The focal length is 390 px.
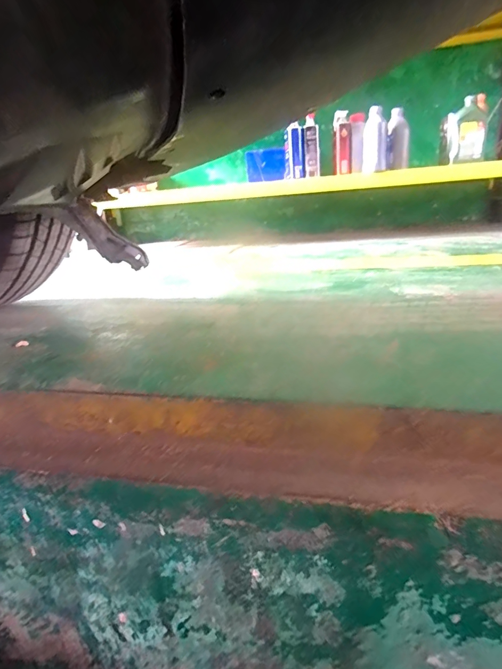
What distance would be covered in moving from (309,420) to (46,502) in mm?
286

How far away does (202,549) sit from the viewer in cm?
37.0

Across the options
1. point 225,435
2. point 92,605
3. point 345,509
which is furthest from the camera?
point 92,605

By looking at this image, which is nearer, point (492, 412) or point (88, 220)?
point (492, 412)

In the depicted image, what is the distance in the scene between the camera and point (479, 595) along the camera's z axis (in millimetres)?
314

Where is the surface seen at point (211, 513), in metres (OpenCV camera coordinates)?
(-0.036, 0.163, 0.353)

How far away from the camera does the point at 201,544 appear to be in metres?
0.367

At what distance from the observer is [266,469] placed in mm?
359

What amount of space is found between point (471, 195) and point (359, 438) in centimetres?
175.5

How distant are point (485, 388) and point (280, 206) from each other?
167.8cm

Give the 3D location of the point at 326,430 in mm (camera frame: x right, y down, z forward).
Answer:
(71, 91, 366)

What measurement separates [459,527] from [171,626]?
32.0 cm

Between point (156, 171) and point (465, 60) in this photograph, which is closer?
point (156, 171)

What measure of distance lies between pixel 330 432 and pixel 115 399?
8.95 inches

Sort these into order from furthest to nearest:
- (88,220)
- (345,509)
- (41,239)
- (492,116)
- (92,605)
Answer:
(492,116) → (41,239) → (88,220) → (92,605) → (345,509)

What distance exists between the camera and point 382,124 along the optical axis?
133.9 centimetres

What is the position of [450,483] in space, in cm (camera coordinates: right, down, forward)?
(16.7, 12.5, 32.4)

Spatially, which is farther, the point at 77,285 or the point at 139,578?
the point at 77,285

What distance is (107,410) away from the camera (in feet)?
1.375

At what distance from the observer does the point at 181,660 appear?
0.435 m

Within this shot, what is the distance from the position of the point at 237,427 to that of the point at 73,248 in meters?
1.666

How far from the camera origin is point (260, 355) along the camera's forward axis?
0.469m

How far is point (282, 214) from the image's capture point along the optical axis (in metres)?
1.921
